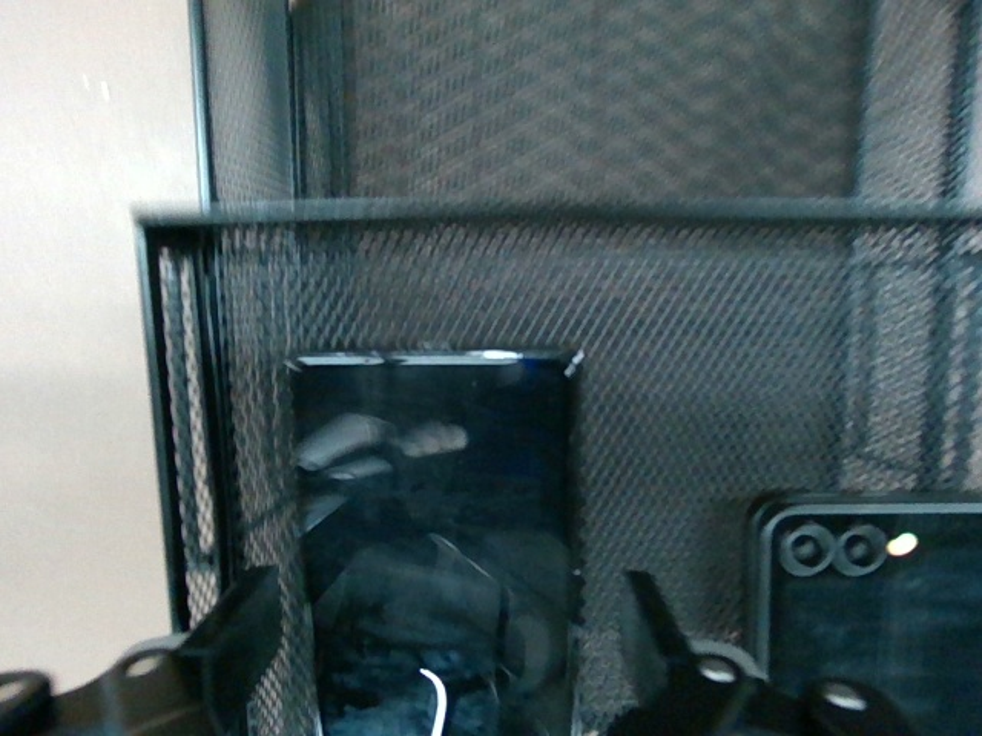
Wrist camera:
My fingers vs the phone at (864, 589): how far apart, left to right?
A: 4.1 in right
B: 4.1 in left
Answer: A: 4.1 in right
